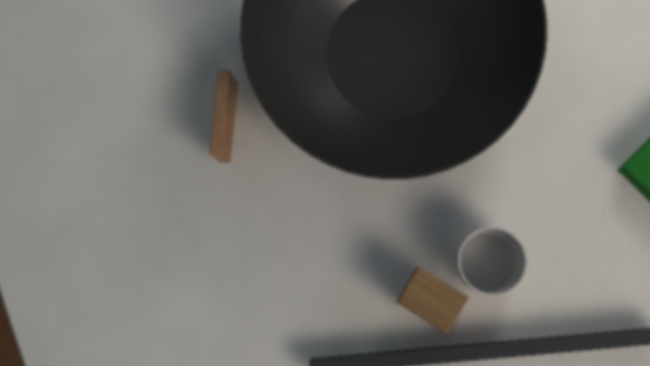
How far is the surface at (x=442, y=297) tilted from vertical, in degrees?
90°
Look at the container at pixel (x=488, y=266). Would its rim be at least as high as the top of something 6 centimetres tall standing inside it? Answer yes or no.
no
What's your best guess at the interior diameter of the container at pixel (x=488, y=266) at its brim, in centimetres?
4 centimetres
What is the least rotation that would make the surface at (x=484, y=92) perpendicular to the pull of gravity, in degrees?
41°
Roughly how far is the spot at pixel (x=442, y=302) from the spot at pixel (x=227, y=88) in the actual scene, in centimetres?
20 centimetres
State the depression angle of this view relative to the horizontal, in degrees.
82°
